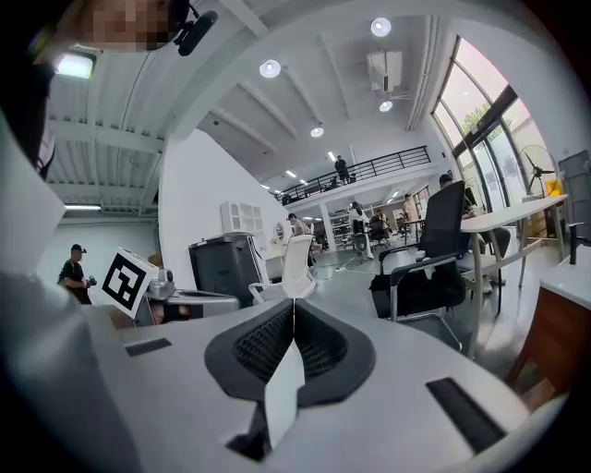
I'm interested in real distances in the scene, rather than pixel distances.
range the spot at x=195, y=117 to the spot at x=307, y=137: 6.00 meters.
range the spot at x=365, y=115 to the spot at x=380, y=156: 1.94 meters.
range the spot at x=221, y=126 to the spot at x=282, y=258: 5.52 meters.
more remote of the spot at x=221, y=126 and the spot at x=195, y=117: The spot at x=221, y=126.
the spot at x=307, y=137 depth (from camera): 5.80 meters.
